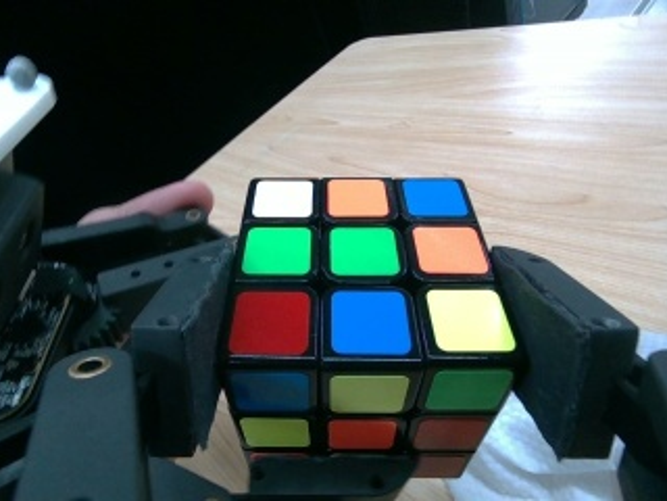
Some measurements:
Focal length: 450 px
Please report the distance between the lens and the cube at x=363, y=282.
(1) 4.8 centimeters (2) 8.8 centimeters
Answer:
2
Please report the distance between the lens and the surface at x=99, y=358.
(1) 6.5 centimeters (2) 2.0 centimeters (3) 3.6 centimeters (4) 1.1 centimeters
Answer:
1
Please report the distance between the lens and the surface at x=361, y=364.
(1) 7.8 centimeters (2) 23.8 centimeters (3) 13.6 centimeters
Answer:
1
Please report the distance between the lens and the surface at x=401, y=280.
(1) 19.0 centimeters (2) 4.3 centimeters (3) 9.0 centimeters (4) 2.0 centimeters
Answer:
3
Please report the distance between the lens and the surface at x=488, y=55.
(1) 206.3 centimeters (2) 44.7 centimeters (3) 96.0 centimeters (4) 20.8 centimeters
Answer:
2
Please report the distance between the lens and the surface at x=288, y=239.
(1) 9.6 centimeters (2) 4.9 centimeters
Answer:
1
